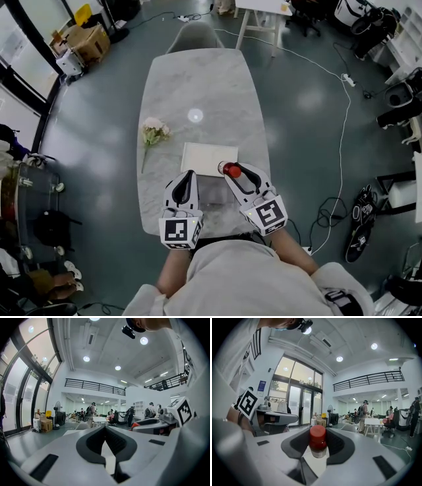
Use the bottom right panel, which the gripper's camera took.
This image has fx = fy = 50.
(1) Say whether the surface at <294, 381> is located less than 100 centimetres from the camera that shot this. (Y/N)
Solution: N
(2) what is distance between the surface at <301, 425> and the surface at <294, 381>
Give it in centimetres. Round it.
Solution: 266 centimetres
(3) Where along the depth axis is the surface at <301, 425>, counting from the camera? Give it in centimetres. Round it.
Solution: 277 centimetres
(4) Along the viewing direction, how far away is the surface at <312, 419>? Give it in centimetres. Round it.
Solution: 281 centimetres
(5) Straight-line distance, the surface at <359, 395> to the surface at <329, 365>? Give it in centimetres. Round it.
Solution: 419 centimetres
(6) How far is it from the surface at <312, 419> over to the surface at <345, 423>? Give it in centimetres. Round it.
Solution: 358 centimetres
(7) From the camera, how far is the surface at <282, 388>? Give it in centimetres. Round it.
Solution: 219 centimetres
